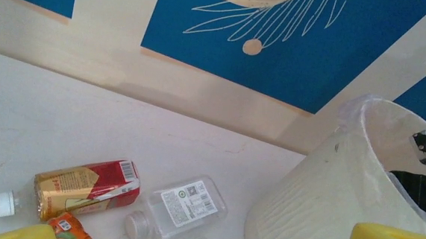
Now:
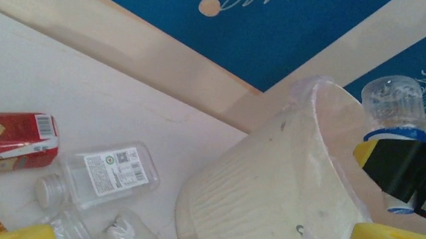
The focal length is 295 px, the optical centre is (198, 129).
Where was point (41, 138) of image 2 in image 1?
[126, 181]
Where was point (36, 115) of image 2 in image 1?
[120, 162]
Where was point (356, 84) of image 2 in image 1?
[410, 93]
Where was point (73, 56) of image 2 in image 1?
[139, 107]
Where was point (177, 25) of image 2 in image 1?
[225, 67]
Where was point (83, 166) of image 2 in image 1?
[161, 201]
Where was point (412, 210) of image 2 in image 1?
out of view
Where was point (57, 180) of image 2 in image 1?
[142, 215]
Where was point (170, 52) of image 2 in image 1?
[221, 90]
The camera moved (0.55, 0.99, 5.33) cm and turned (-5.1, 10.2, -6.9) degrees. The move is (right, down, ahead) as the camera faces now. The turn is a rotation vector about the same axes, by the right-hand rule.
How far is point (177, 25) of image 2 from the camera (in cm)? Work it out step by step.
Same point in image 1: (225, 67)
Lens distortion: small
Without the rotation = (225, 67) rotated by (5.1, -10.2, 6.9) degrees = (181, 40)
Disparity in y = 40 − 25 = 15 px
Pixels from centre = 40 − 129 = -89 px
Depth = (focal length × move down − pixels from centre × move ahead) / disparity = (295 × 0.99 − (-89) × 5.33) / 15 = (292.05 − (-474.37)) / 15 = 766.42 / 15 = 51.1 cm
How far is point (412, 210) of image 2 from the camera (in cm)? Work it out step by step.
Same point in image 1: out of view, so can't triangulate
Estimated depth ≈ 28.7 cm
